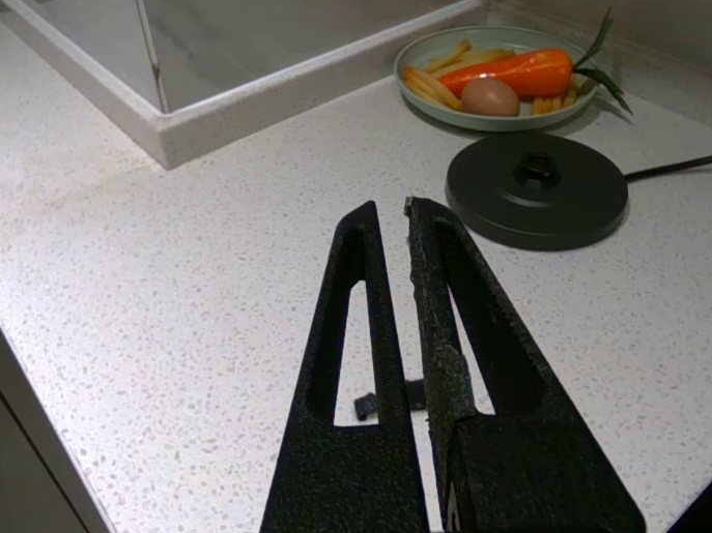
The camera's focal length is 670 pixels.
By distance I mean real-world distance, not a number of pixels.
**how far between the point at (25,284) and the point at (118,3)**
I'd say 239 mm.

**Kindly provide the distance between the point at (633,123) and the point at (263,194).**
Looks like 350 mm.

**What distance separates the point at (118,3) from the camera?**
Roughly 538 mm from the viewpoint.

**Say the depth of the point at (419,76).**
I'd estimate 663 mm.

**what is distance of the point at (633,123) to the camera**
Its depth is about 619 mm.

**Estimate depth: the point at (263,194).**
It's 561 mm away.

**How far is the point at (73,245) located from the point at (505,139)?**
Roughly 370 mm.

